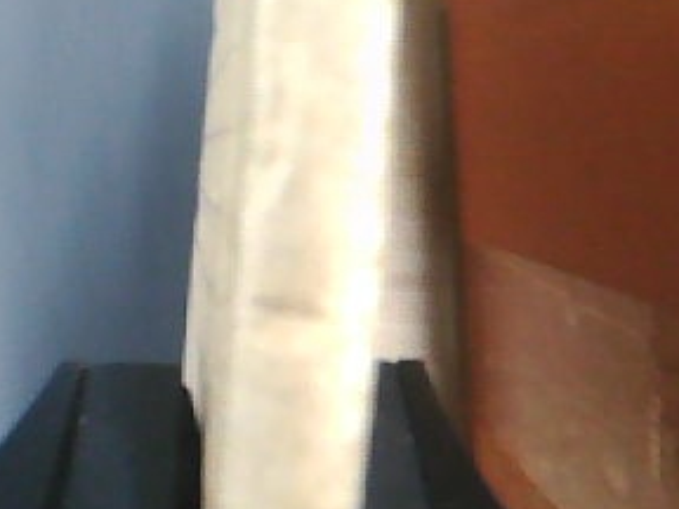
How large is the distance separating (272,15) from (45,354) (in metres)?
0.311

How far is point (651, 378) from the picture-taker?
16.4 centimetres

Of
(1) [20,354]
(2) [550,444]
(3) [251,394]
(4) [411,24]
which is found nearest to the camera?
(3) [251,394]

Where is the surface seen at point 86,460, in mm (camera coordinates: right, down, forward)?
(-20, 16, 93)

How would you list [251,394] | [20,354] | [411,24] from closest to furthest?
[251,394] → [411,24] → [20,354]

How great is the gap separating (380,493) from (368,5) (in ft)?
0.117

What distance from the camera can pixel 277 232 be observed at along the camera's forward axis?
7.5cm

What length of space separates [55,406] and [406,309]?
0.180 metres

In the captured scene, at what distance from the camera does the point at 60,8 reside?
386mm

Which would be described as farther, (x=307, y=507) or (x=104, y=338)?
(x=104, y=338)

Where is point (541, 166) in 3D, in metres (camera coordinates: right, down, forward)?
(0.033, -0.015, 0.195)

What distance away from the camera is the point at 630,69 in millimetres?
160

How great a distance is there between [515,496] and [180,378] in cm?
13.6

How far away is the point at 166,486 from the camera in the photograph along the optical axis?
89 millimetres

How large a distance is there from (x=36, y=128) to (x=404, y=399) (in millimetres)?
301

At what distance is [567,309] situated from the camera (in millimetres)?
190

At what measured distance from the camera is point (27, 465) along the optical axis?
9.1cm

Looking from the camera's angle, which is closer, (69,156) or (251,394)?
(251,394)

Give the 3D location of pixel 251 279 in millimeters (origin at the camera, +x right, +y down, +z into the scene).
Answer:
(-6, 2, 76)

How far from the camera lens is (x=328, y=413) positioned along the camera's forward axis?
0.257 ft

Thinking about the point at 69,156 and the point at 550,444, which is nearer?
the point at 550,444

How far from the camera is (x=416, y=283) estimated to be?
0.897 ft
